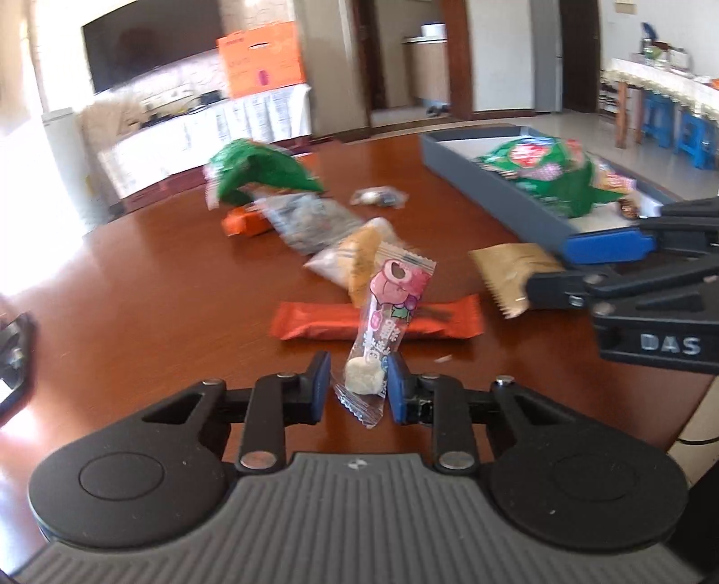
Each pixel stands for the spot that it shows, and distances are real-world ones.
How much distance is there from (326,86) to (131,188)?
1487 mm

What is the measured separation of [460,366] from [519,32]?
357.1 cm

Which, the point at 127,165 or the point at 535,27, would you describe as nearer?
the point at 127,165

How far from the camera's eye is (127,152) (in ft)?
4.871

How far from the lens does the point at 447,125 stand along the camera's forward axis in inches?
102.08

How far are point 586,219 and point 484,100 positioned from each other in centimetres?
300.0

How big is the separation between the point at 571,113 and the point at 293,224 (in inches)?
170.31

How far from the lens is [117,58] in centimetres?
136.3

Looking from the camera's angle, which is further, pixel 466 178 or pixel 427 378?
pixel 466 178

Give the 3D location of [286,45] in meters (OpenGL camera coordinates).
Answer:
(-0.405, 1.294, -1.480)

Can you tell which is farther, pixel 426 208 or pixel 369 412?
pixel 426 208

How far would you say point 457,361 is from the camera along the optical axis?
7.18 inches

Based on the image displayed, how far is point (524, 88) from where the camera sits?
2.687 meters

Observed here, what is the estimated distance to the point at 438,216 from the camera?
0.315 metres

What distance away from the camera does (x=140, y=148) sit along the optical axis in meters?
1.510

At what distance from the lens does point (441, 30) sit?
8.520 ft

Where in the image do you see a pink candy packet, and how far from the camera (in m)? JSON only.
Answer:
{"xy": [387, 315], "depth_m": 0.155}

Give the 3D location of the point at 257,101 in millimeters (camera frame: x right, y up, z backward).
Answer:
(-572, 1001, -1622)
